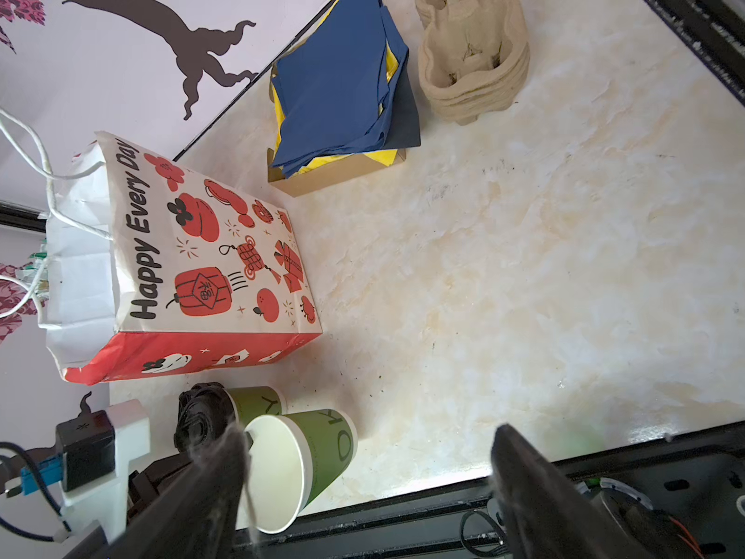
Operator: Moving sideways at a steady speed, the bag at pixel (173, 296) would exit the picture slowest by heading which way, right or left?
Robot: right
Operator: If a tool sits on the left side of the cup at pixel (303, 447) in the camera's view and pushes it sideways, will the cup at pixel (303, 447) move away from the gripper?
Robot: no
